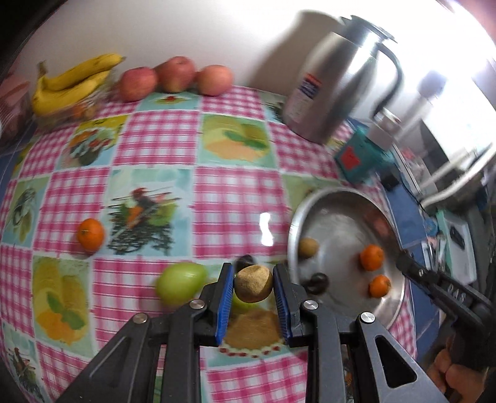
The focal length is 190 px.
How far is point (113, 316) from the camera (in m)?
0.14
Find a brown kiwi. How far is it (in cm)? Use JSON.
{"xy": [253, 286], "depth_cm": 11.0}
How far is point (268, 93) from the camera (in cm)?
36.9
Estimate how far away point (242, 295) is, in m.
0.11
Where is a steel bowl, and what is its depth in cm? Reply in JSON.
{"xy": [313, 205], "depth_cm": 23.0}
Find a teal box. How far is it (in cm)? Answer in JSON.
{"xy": [356, 158], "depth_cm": 28.2}
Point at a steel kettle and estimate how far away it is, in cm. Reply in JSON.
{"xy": [334, 80], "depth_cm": 22.0}
